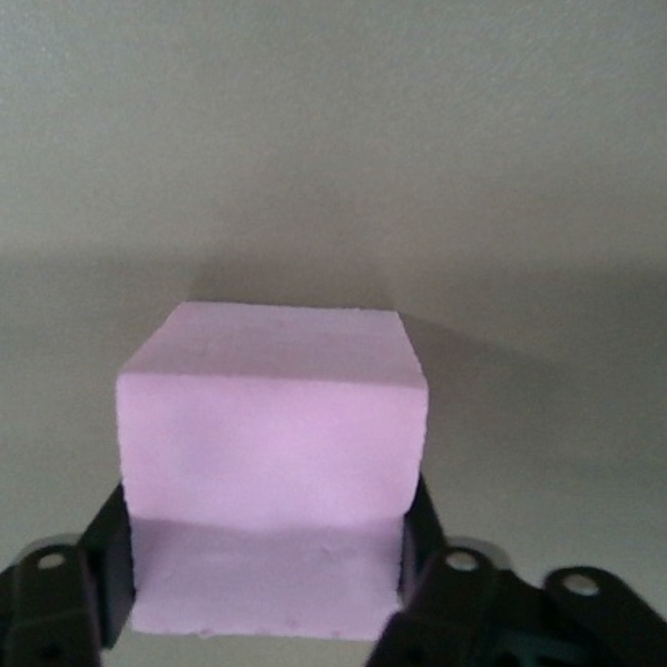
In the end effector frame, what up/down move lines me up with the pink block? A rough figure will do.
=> 4 cm up
